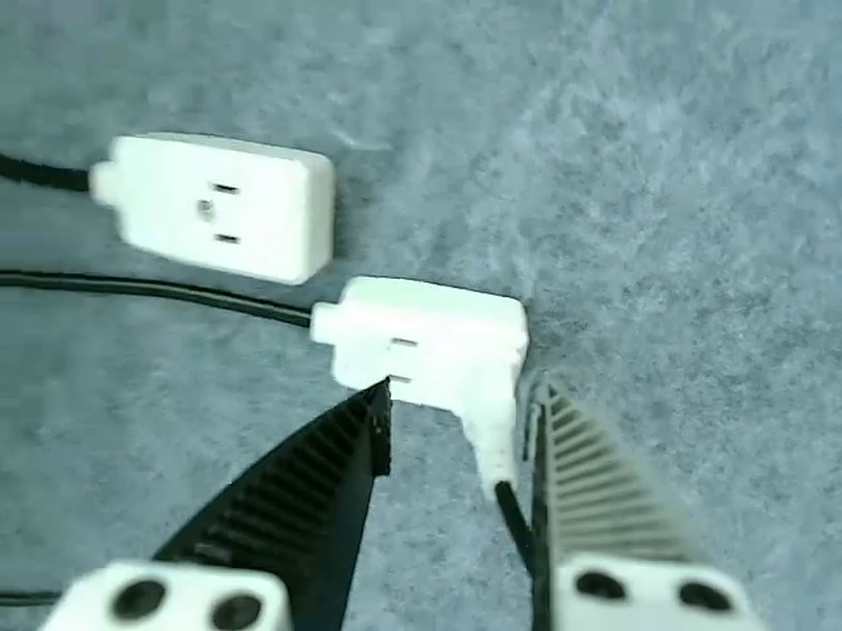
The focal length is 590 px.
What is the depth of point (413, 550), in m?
0.206
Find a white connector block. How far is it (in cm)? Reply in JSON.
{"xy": [421, 339], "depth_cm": 15.0}
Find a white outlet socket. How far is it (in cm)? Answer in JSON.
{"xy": [217, 209], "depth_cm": 13.5}
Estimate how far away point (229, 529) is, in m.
0.088
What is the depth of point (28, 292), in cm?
17.2
